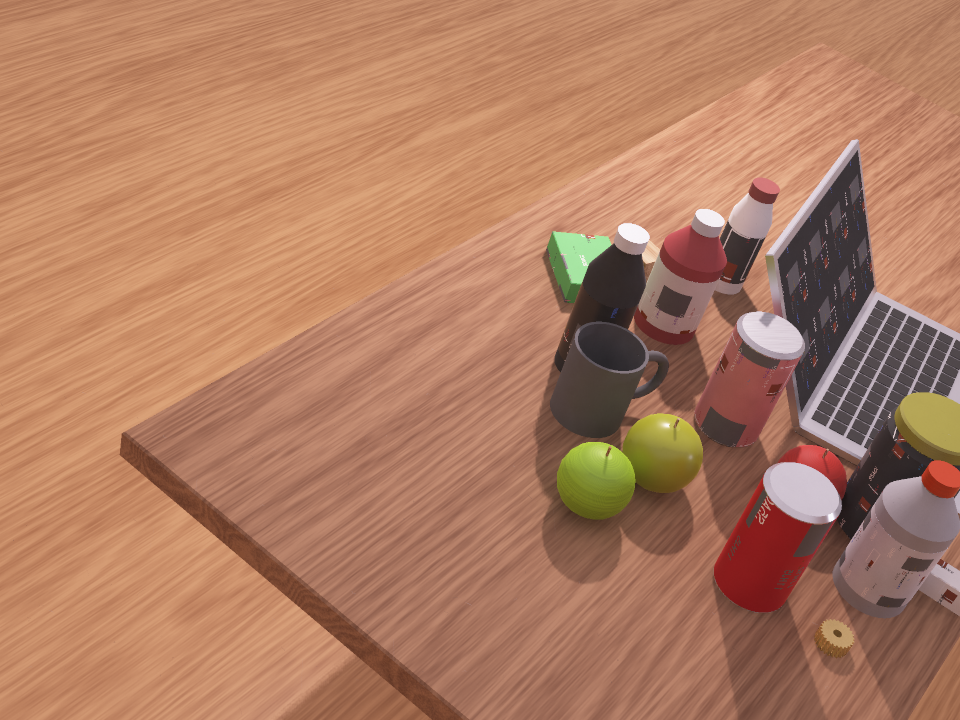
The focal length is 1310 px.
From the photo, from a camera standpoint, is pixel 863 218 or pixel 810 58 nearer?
pixel 863 218

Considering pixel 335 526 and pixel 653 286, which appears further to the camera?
pixel 653 286

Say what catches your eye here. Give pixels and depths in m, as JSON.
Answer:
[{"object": "bottle", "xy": [683, 280], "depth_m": 1.305}, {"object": "laptop", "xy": [850, 322], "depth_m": 1.424}]

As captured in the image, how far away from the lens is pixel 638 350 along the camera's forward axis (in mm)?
1212

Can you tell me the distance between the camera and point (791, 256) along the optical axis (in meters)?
1.254

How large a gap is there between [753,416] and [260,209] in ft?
4.596

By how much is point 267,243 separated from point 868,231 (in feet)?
3.921

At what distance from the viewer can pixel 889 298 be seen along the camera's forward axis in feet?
4.937

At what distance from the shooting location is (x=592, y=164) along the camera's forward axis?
2.830 m

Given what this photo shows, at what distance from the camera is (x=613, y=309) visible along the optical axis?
1214 mm

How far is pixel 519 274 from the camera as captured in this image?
54.52 inches

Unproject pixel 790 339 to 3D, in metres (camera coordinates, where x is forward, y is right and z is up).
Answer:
(1.200, 0.284, 0.019)

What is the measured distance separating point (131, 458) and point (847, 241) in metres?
0.781

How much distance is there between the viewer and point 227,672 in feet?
5.458

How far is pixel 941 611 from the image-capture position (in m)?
1.159

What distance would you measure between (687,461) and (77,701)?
860 mm

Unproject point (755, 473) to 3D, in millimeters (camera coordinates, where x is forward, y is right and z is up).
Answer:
(1237, 260, -107)

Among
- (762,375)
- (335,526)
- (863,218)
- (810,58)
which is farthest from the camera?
(810,58)
